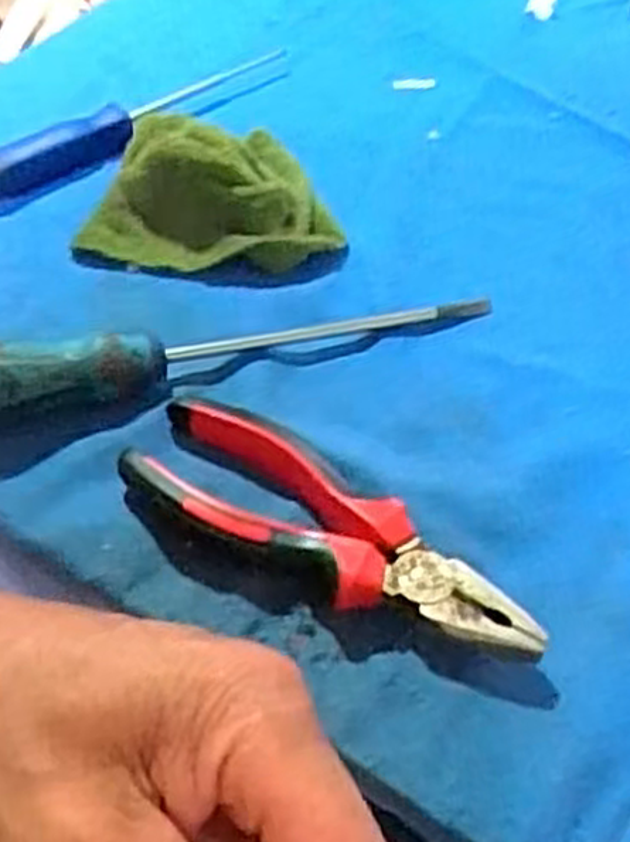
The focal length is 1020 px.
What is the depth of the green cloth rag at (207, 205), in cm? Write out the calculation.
Edge pixels: (102, 194), (346, 242)
Physical size across the line of sight ~ 11.3 cm
Size in pixels = sqrt((346 - 102)**2 + (242 - 194)**2) = 249 px
Distance from the camera = focal length * physical size / size in pixels = 1020 * 11.3 / 249 = 46.3 cm
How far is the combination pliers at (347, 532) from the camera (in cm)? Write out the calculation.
Edge pixels: (174, 437), (544, 651)
Physical size across the line of sight ~ 15.2 cm
Size in pixels = sqrt((544 - 174)**2 + (651 - 437)**2) = 427 px
Distance from the camera = focal length * physical size / size in pixels = 1020 * 15.2 / 427 = 36.3 cm
